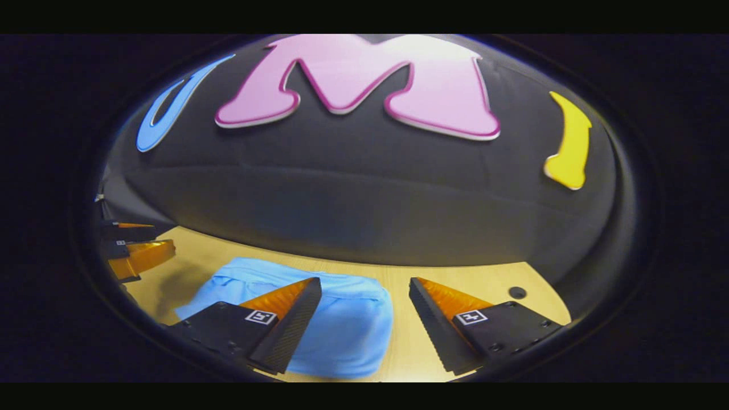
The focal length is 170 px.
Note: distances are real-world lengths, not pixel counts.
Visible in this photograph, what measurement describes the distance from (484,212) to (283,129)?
0.323m

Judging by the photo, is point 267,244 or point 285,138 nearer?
point 285,138

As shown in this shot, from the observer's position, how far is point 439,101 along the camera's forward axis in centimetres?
12.8

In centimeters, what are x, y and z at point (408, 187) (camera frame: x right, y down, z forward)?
(5.6, -4.7, 21.5)

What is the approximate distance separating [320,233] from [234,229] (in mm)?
221

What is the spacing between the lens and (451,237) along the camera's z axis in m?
0.278

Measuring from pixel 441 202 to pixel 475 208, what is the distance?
2.55 inches

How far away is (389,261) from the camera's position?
337mm

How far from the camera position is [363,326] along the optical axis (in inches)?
8.02

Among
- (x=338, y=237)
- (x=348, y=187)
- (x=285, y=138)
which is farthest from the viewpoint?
(x=338, y=237)

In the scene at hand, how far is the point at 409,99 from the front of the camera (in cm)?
13.3

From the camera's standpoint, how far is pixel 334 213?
0.254 metres

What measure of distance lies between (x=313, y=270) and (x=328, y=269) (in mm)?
32

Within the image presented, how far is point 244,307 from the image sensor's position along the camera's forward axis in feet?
0.226

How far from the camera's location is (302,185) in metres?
0.220

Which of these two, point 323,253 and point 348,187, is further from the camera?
point 323,253

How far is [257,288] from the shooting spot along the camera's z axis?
0.231 meters

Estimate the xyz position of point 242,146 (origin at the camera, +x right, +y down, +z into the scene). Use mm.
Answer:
(-171, -116, 169)

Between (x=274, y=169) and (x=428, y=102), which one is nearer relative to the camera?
(x=428, y=102)

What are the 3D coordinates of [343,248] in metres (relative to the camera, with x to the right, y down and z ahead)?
(-0.040, 0.062, 0.313)

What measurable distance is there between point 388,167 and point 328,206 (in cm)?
10.5

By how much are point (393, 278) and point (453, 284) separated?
0.443ft

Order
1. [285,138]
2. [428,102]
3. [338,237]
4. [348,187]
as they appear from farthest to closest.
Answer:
[338,237], [348,187], [285,138], [428,102]
